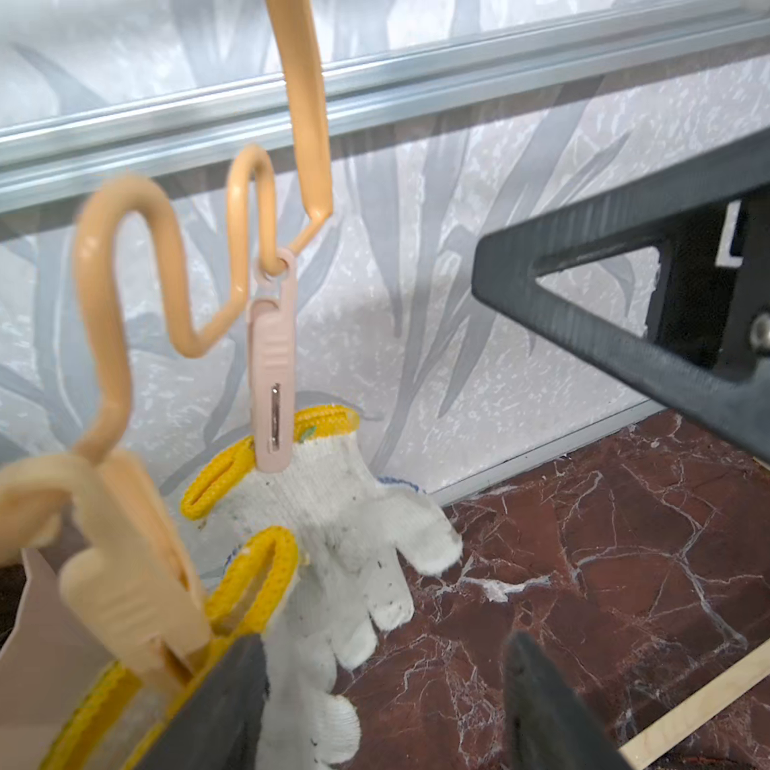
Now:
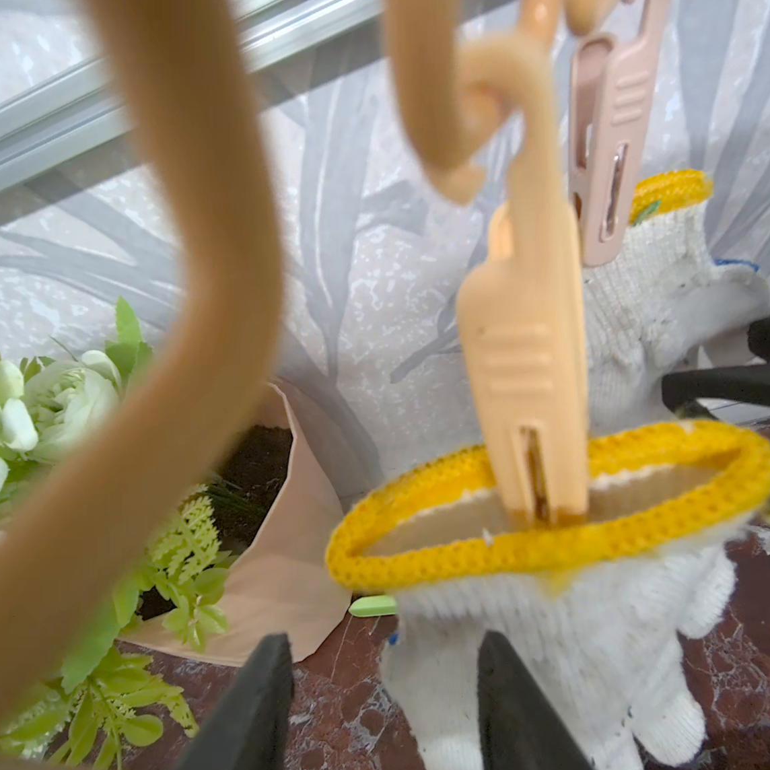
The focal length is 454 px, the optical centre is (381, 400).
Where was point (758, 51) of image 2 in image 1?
[419, 237]
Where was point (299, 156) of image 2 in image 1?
[30, 288]
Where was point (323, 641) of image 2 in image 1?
out of view
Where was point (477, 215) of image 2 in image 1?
[227, 342]
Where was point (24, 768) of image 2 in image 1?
out of view
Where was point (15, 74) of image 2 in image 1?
out of view
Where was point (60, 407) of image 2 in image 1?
out of view
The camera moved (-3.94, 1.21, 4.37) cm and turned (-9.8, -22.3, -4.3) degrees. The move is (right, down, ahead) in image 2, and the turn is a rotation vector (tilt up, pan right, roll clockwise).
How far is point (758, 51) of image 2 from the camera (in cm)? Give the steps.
Same point in image 1: (419, 237)
Lens distortion: small, but non-square pixels can throw off triangulation
Estimated depth ≈ 25.5 cm
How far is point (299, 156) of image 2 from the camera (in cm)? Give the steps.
Same point in image 1: (30, 288)
Lens distortion: small, but non-square pixels can throw off triangulation
Estimated depth ≈ 28.0 cm
